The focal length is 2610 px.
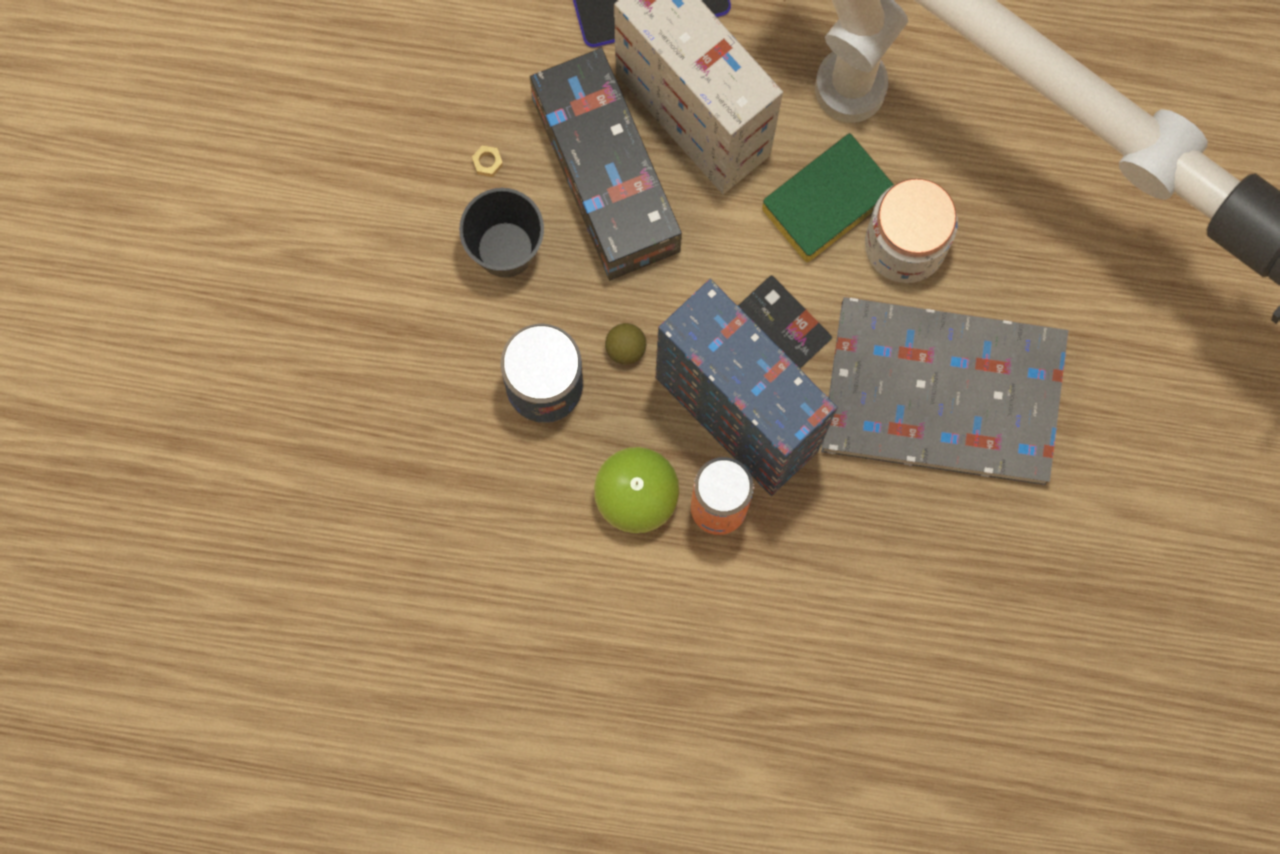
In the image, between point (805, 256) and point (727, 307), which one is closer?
point (727, 307)

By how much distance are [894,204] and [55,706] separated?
0.91 m

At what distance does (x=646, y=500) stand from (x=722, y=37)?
42.6 cm

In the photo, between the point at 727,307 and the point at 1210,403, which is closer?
the point at 727,307

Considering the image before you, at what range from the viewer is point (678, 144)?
2.53m

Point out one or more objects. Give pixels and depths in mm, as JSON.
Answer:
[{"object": "box", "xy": [741, 387], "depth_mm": 2255}, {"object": "book", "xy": [946, 391], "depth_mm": 2463}]

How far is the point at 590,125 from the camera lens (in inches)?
96.64

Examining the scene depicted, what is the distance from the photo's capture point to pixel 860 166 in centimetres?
249.3

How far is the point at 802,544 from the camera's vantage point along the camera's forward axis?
8.073 feet

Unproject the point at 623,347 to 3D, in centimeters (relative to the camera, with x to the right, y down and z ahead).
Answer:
(-1.6, -7.5, 245.4)

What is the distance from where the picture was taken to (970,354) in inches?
97.21

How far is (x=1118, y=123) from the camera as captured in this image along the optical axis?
2198mm

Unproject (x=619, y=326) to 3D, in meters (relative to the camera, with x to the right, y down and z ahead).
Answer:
(-0.019, -0.095, 2.464)

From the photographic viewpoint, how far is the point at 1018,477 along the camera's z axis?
246.0cm

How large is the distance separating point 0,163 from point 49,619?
0.45m

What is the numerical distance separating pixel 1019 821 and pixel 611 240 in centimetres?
65.9

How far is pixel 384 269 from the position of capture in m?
2.50
